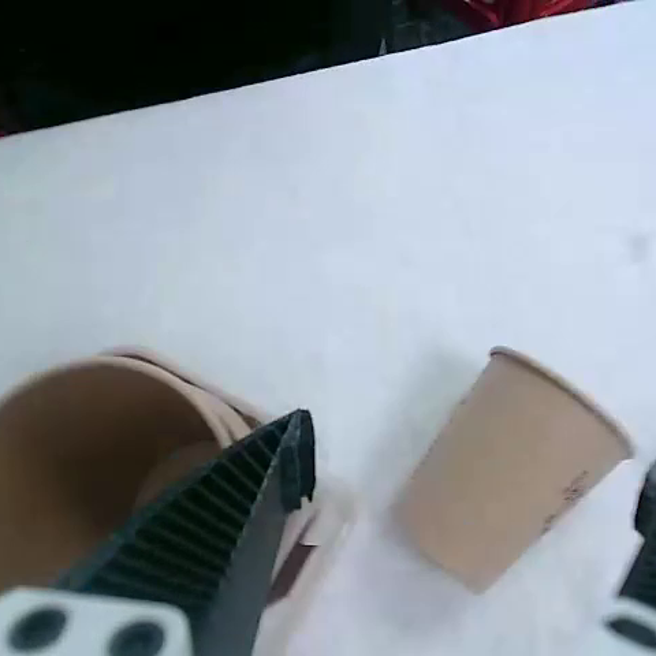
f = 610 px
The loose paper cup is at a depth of 23.9cm.
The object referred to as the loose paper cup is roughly 8.8cm long.
